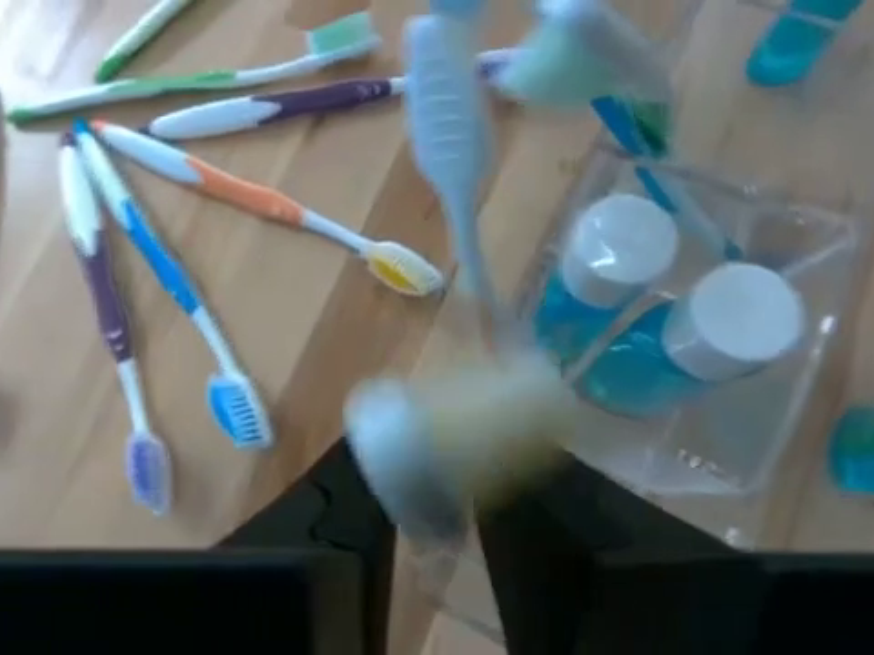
the handle near (328, 99) offset from gripper (L/R) (metres; count right as positive):
-0.03
the white-capped blue bottle near (619, 244) lateral offset from jaws (metres; use signs: + is right):
0.06
tool tip to the handle near (328, 99) along axis (metres):
0.20
the white-capped blue bottle near (619, 244) forward offset from the fingertips along the tool axis (metres):
0.06
